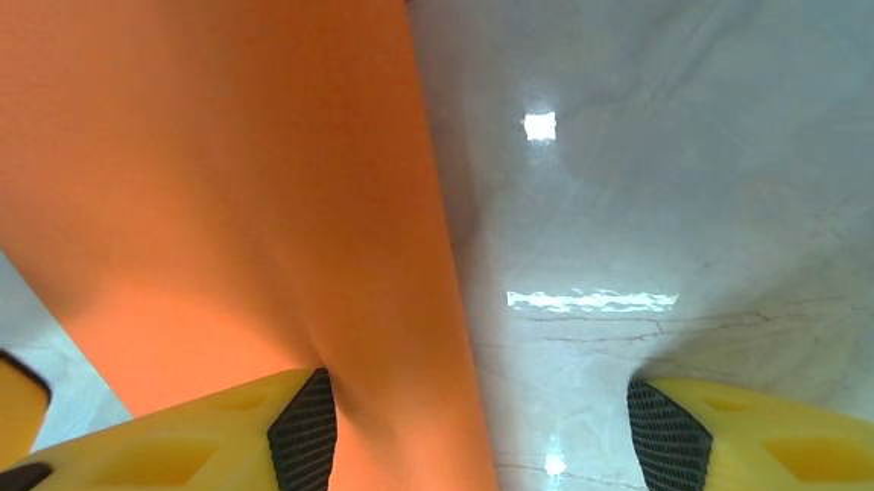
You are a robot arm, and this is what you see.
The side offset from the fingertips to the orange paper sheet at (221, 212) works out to 4 centimetres left.
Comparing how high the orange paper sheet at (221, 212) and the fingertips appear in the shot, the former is higher.
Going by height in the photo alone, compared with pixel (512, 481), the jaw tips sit higher.
